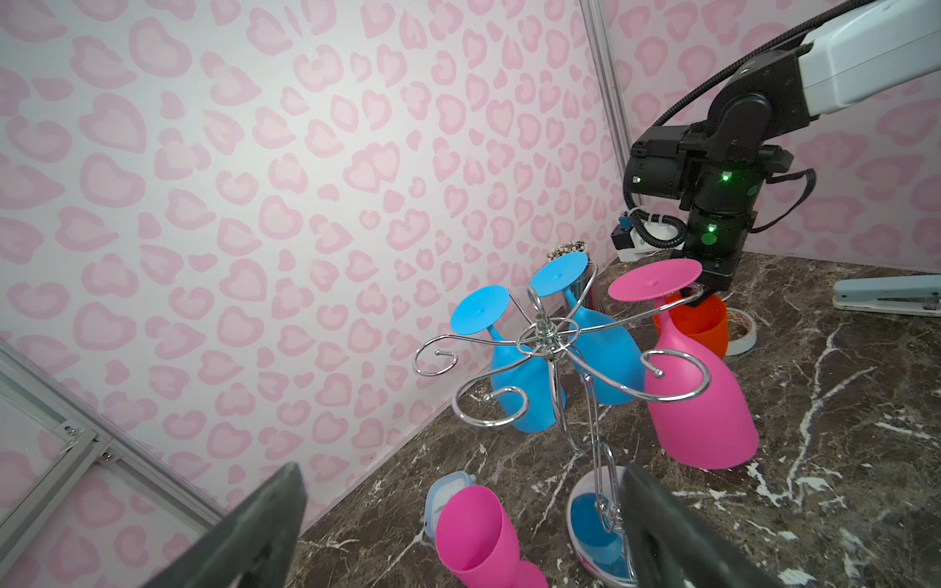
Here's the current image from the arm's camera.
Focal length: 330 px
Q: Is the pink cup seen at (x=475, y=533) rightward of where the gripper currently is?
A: Yes.
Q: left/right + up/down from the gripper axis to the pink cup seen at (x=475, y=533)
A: 25 mm right; 335 mm down.
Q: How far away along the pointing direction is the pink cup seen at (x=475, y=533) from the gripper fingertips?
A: About 174 mm.
